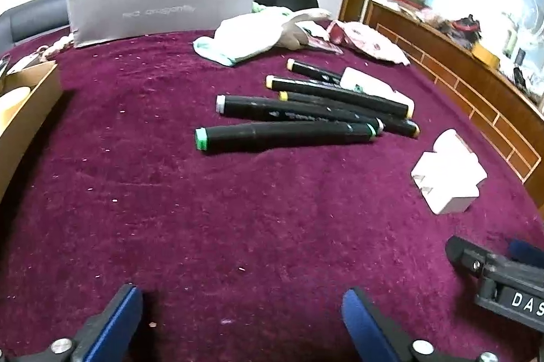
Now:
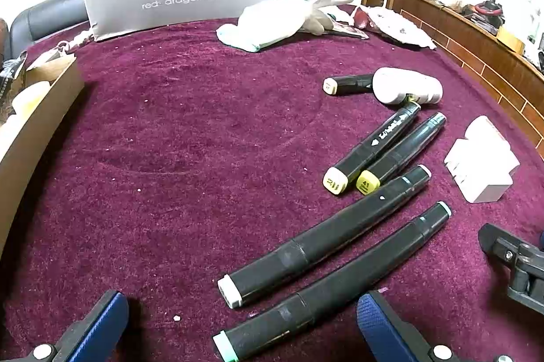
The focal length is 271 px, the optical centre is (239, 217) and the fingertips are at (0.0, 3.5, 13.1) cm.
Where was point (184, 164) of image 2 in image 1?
[159, 176]
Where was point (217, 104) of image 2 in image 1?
[192, 117]
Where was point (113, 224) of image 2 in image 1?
[91, 233]
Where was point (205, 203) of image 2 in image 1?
[179, 214]
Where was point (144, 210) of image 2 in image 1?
[120, 219]
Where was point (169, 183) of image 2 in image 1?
[145, 194]
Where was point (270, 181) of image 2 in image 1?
[240, 194]
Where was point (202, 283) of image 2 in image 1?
[175, 290]
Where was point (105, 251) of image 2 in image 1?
[82, 258]
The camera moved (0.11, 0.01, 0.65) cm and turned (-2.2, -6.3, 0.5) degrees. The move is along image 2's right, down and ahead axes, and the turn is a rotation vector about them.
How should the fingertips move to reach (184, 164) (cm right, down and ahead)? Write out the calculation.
Same point in image 1: (159, 176)
Lens distortion: small
With the camera's turn undone = (159, 176) rotated by (2.2, 6.3, -0.5) degrees = (190, 167)
Parallax in x = 190 - 184 = 6 px, too small to triangulate
Depth ≈ 15.7 cm
Right of the camera ≈ -3.3 cm
Down from the camera ≈ -3.2 cm
Offset = (right, down, depth) - fingertips = (-3.3, -3.2, 15.7) - (0.0, 3.5, 13.1) = (-3.3, -6.7, 2.6) cm
Is that point where the fingertips would close? no
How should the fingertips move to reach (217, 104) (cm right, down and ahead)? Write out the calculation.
Same point in image 1: (192, 117)
Lens distortion: small
With the camera's turn undone = (192, 117) rotated by (2.2, 6.3, -0.5) degrees = (221, 107)
Parallax in x = 221 - 217 = 4 px, too small to triangulate
Depth ≈ 19.3 cm
Right of the camera ≈ -1.7 cm
Down from the camera ≈ -8.6 cm
Offset = (right, down, depth) - fingertips = (-1.7, -8.6, 19.3) - (0.0, 3.5, 13.1) = (-1.7, -12.1, 6.2) cm
Is that point where the fingertips would close? no
